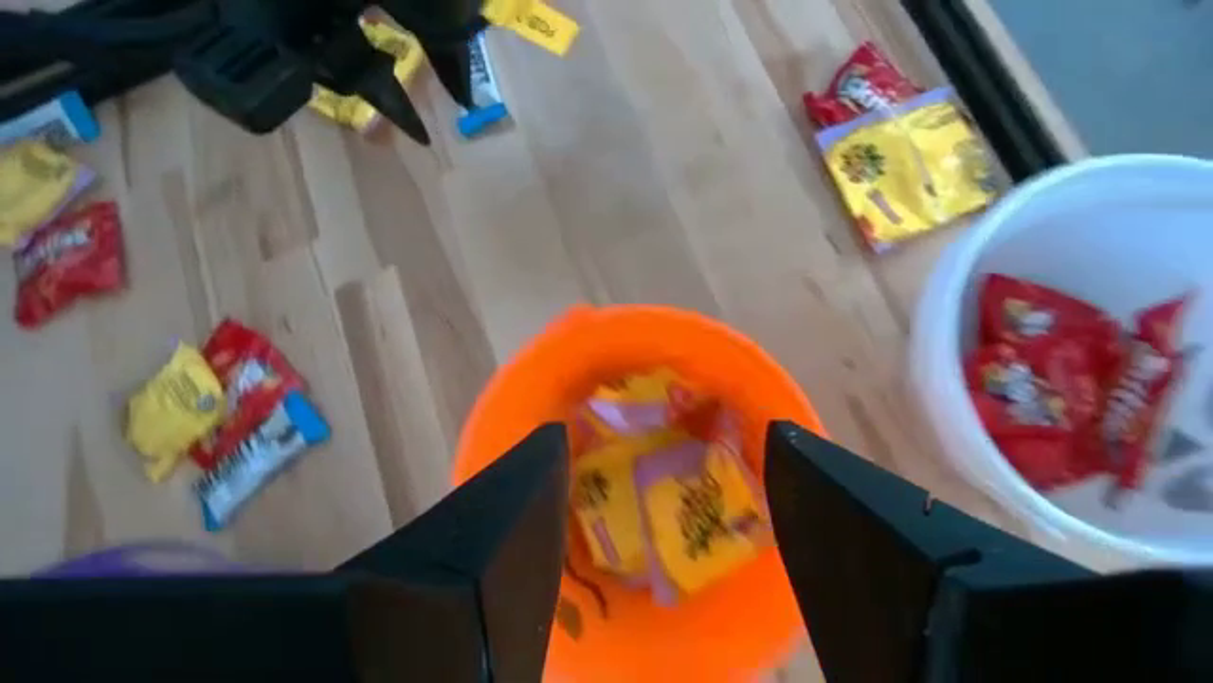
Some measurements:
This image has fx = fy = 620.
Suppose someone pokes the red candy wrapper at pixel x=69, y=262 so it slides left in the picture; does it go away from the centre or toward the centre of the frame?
away from the centre
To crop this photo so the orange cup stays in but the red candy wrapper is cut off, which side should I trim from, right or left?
left
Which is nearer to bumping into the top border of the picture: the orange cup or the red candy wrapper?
the red candy wrapper
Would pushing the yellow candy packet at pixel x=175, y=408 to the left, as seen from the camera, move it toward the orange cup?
no
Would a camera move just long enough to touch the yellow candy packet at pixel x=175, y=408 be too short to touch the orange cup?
no
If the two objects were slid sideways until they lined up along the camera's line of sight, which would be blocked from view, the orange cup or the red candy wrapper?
the red candy wrapper
